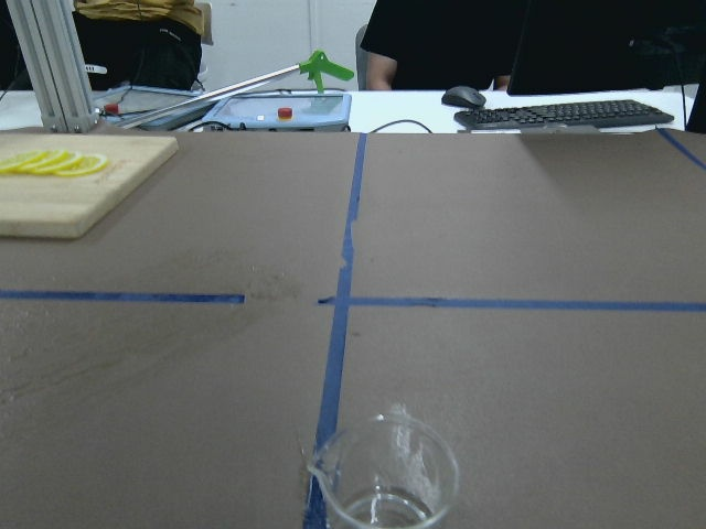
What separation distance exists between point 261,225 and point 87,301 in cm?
16.0

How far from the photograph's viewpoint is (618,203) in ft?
1.656

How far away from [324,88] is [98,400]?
1162 mm

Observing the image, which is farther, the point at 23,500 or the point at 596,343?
the point at 596,343

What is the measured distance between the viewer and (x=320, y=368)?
309 mm

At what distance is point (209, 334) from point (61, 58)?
0.513 metres

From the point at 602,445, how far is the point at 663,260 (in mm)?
219

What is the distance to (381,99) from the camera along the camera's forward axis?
126.3cm

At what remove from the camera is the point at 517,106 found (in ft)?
3.907

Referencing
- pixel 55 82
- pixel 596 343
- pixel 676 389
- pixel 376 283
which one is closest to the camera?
pixel 676 389

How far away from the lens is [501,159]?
0.611 m

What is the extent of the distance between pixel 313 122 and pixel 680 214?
0.686 metres

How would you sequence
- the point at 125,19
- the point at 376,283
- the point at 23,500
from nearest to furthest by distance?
the point at 23,500 → the point at 376,283 → the point at 125,19

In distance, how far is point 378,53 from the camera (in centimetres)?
153.7

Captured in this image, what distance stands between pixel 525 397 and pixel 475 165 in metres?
0.363

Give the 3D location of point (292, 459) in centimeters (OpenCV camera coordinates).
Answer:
(-3.1, 9.8, 25.4)

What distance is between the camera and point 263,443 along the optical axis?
10.31 inches

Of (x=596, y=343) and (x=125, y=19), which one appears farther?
(x=125, y=19)

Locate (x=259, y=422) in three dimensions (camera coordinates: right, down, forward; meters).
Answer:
(-0.051, 0.086, 0.273)

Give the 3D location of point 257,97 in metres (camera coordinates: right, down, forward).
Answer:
(-0.222, -0.380, 1.171)

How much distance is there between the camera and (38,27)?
623 millimetres

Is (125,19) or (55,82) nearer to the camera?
(55,82)

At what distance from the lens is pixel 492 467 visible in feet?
0.816
